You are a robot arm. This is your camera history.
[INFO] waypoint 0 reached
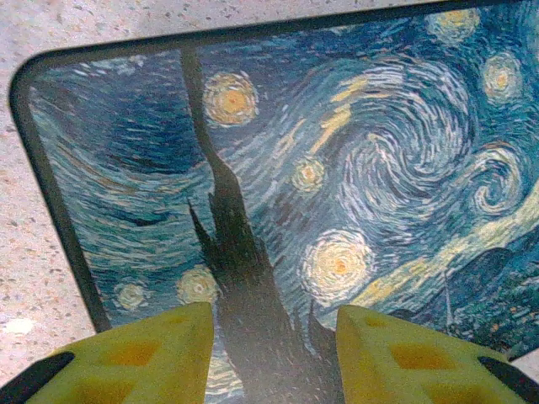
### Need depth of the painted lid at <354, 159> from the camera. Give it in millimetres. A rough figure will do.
About 121 mm

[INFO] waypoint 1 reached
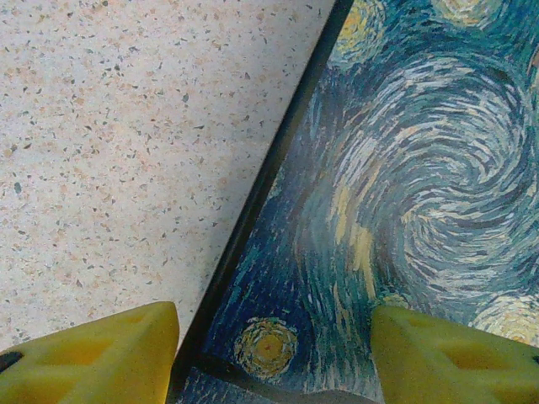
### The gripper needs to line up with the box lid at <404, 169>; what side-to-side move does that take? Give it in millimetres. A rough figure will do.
Right by 36 mm

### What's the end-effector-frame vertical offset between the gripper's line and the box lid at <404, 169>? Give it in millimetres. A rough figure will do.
Up by 39 mm

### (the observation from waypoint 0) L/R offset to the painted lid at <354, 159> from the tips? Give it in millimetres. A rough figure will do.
Right by 29 mm

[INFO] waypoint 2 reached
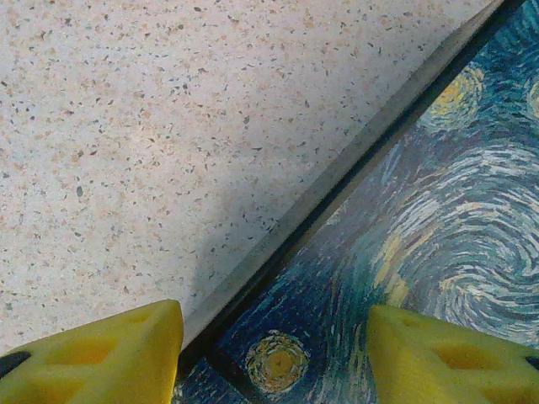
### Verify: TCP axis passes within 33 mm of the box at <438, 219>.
No

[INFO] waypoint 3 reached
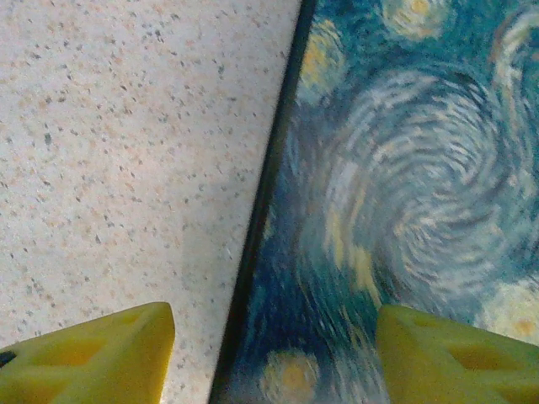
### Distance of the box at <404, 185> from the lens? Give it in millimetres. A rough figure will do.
About 176 mm

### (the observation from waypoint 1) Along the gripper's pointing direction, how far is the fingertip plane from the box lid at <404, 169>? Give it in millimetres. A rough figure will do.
About 19 mm

